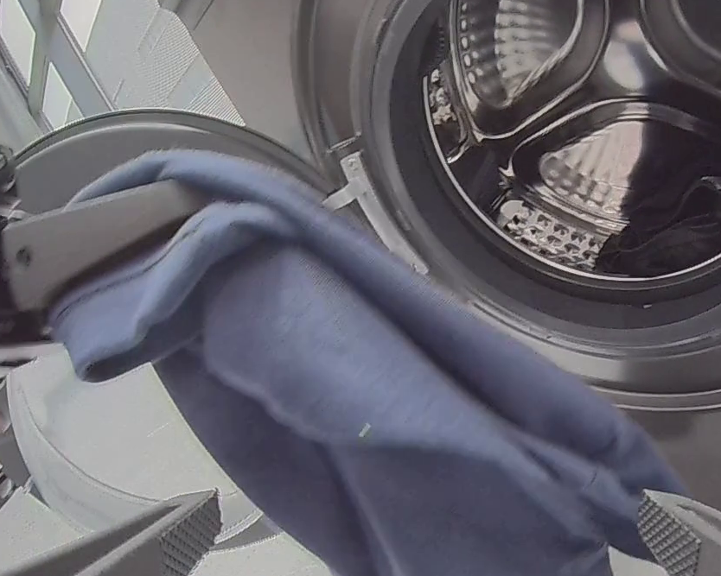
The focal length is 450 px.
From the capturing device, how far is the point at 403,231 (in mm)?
406

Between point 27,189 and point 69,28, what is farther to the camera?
point 69,28

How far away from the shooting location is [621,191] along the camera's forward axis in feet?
1.721

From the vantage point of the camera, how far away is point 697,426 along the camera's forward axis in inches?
12.32

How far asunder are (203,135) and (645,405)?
1.433 feet

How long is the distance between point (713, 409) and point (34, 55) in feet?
12.297

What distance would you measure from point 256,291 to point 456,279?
0.307 m

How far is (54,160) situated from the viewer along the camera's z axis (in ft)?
1.051

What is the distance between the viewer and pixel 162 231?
0.129m

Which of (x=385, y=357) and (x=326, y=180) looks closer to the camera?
(x=385, y=357)

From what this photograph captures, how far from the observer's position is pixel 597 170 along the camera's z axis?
53.0cm

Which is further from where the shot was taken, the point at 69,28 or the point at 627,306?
the point at 69,28

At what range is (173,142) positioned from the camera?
337 millimetres

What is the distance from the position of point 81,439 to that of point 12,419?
0.068 meters

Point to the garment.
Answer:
[398, 419]

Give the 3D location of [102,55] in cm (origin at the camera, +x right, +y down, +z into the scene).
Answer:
(-141.1, -121.7, 208.0)

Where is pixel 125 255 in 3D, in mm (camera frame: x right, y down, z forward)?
(-71, -9, 129)

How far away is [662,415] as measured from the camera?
0.331m
